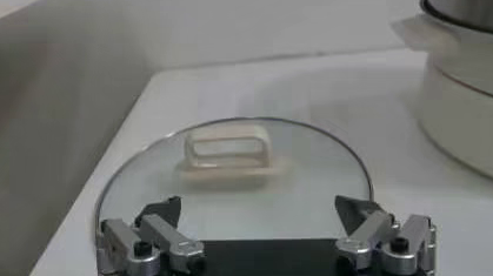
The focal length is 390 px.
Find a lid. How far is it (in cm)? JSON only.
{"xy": [257, 173], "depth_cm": 38.4}
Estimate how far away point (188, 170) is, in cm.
39.7
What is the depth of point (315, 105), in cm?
55.6
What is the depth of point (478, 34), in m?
0.322
